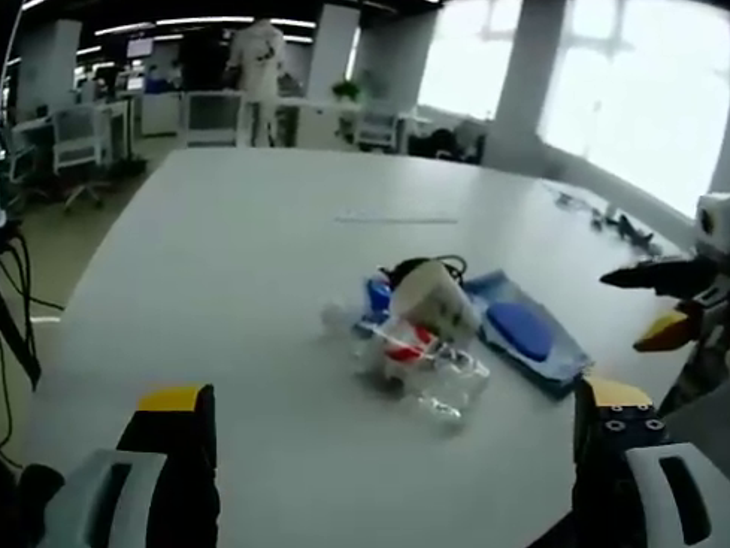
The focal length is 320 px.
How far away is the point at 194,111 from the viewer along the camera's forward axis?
1.749m

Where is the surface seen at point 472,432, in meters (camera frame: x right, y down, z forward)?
(0.098, 0.150, 0.260)

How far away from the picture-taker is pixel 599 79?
5.596ft

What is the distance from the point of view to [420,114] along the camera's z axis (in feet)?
12.631

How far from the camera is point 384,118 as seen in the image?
3.151 m

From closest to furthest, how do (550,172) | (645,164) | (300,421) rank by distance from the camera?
(300,421) → (645,164) → (550,172)

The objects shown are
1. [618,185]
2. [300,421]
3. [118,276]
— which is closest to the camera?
[300,421]

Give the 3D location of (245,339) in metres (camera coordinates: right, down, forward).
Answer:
(-0.127, 0.071, 0.316)

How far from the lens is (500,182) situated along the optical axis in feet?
3.832

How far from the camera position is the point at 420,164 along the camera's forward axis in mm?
1140

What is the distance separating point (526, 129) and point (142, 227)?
3.151 metres

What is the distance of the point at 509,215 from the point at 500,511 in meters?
0.782

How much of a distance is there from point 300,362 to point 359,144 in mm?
3257

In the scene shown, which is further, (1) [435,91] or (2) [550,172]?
(1) [435,91]

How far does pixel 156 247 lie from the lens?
42.2cm

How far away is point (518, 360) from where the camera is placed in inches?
13.32

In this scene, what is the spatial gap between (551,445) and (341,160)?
974 millimetres

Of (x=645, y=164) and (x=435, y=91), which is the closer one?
(x=645, y=164)

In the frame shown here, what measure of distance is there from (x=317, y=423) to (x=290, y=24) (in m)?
6.221

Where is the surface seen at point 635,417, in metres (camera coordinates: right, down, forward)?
(0.080, 0.046, 0.062)

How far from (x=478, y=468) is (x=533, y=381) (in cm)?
14.1

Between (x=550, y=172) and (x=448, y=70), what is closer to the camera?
(x=550, y=172)

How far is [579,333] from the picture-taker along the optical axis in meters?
0.403
